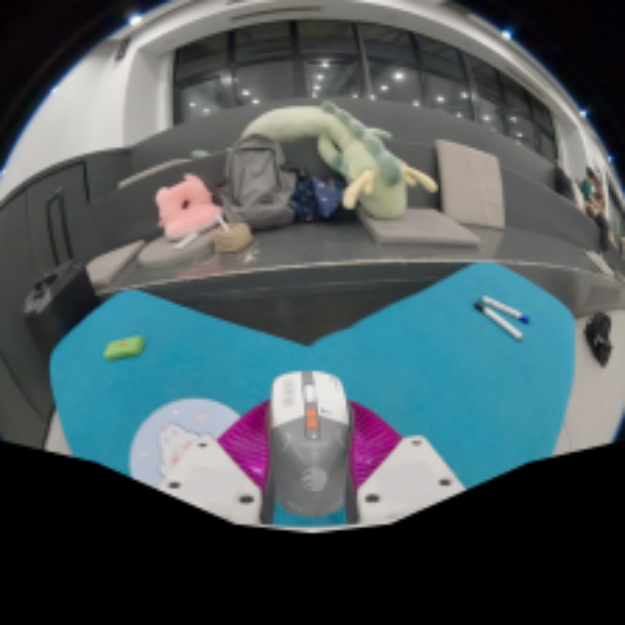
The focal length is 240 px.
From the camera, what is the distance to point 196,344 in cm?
43.3

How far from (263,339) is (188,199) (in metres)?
0.942

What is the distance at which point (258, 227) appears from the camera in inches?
38.79

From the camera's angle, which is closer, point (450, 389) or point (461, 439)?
point (461, 439)

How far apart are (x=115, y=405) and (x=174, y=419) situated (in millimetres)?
146

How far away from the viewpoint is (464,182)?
977 millimetres

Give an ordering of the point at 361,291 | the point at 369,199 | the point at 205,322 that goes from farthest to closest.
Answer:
1. the point at 369,199
2. the point at 361,291
3. the point at 205,322

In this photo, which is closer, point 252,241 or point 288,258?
point 288,258

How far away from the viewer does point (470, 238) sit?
0.775 metres

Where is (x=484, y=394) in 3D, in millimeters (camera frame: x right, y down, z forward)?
(260, 127, 286)

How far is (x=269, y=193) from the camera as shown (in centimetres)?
93.2

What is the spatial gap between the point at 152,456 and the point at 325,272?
0.623 metres

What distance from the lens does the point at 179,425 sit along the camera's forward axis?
11.16 inches

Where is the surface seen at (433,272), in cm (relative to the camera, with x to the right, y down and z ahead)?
(38.3, -12.5, 70.1)

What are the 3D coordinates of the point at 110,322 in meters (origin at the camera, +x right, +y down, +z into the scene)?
(-0.576, 0.030, 0.510)

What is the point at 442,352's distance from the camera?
37.0 cm

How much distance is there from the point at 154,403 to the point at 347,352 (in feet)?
1.093

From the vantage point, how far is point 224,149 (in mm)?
1325

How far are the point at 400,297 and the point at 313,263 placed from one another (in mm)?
295

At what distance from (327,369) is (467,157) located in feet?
4.462

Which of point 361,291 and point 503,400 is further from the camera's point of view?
point 361,291

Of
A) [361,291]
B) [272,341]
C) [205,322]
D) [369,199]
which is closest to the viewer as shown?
[272,341]

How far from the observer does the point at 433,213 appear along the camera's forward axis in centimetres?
105.5
